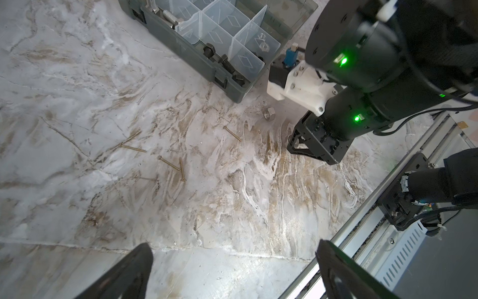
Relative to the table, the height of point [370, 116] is 16.9 centimeters.
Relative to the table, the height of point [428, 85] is 21.5 centimeters.
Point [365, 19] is 22.8 centimeters above the table.
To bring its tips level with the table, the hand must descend 18.6 centimeters.
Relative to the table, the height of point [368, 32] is 22.5 centimeters.
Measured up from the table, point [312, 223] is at 0.0 centimeters.
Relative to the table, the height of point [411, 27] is 23.5 centimeters.
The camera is 28.8 centimeters above the table.
